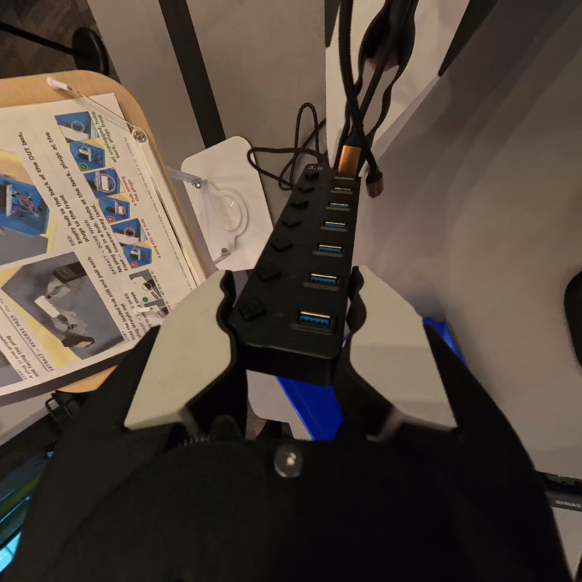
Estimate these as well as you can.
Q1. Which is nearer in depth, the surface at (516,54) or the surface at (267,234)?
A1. the surface at (516,54)

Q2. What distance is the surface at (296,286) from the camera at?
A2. ~104 millimetres

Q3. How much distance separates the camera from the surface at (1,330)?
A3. ~278 millimetres

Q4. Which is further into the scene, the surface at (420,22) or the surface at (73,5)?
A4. the surface at (73,5)

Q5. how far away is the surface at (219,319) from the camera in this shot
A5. ~91 millimetres

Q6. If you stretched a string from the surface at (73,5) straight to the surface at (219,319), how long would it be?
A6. ~2181 millimetres

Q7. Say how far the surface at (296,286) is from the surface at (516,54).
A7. ~372 millimetres

